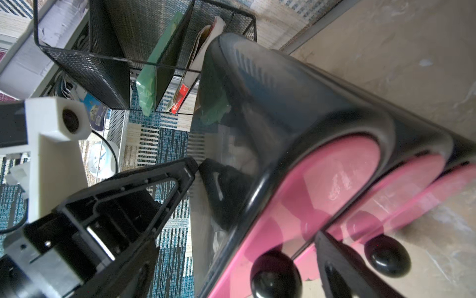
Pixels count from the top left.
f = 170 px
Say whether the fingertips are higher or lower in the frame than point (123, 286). Higher
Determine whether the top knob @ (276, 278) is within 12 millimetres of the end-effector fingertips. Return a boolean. False
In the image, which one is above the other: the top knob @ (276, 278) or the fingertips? The fingertips
